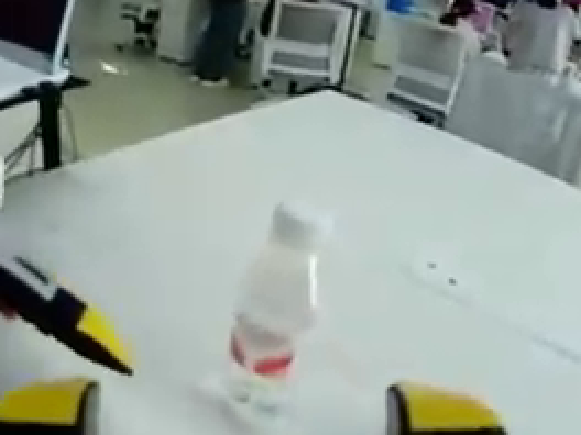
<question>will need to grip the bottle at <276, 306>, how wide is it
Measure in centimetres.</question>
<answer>about 4.7cm</answer>
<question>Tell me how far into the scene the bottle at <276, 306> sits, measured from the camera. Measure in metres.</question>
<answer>about 0.254m</answer>
